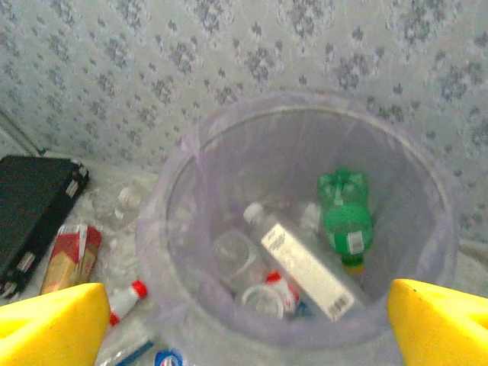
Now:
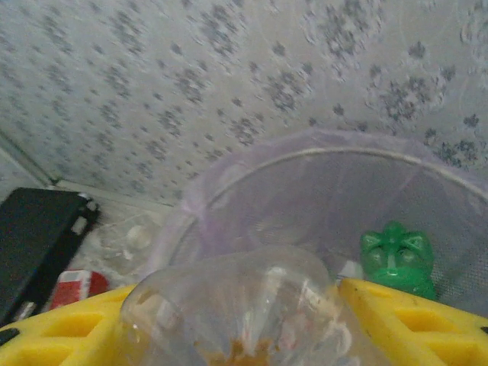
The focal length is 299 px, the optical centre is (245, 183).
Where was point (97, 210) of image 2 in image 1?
[87, 176]
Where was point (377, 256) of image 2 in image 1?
[328, 190]
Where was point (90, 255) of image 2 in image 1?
[83, 216]
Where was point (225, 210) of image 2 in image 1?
[214, 151]
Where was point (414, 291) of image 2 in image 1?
[355, 216]
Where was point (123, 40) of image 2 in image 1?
[125, 16]
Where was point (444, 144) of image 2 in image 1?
[380, 109]
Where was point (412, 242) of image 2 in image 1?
[354, 178]
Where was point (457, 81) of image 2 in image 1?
[386, 58]
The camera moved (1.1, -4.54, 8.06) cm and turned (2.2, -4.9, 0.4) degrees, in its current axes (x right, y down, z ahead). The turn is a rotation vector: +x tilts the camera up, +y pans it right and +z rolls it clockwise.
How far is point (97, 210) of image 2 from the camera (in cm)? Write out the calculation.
Same point in image 1: (87, 176)
Lens distortion: small
With the camera's turn undone = (87, 176) rotated by (-2.2, 4.9, -0.4) degrees = (118, 189)
Shift in x = 118 - 97 = 21 px
Pixels from centre = 118 - 245 = -127 px
Depth = (focal length * move right - pixels from centre * move ahead) / shift = (299 * 1.1 - (-127) * 8.06) / 21 = (328.9 - (-1023.62)) / 21 = 1352.52 / 21 = 64.4 cm
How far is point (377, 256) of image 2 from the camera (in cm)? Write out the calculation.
Same point in image 1: (328, 190)
Lens distortion: small
With the camera's turn undone = (328, 190) rotated by (-2.2, 4.9, -0.4) degrees = (357, 201)
Shift in y = 201 - 256 = -55 px
Pixels from centre = 201 - 183 = 18 px
Depth = (focal length * move down - pixels from centre * move ahead) / shift = (299 * (-4.54) - 18 * 8.06) / (-55) = (-1357.46 - 145.08) / (-55) = -1502.54 / (-55) = 27.3 cm
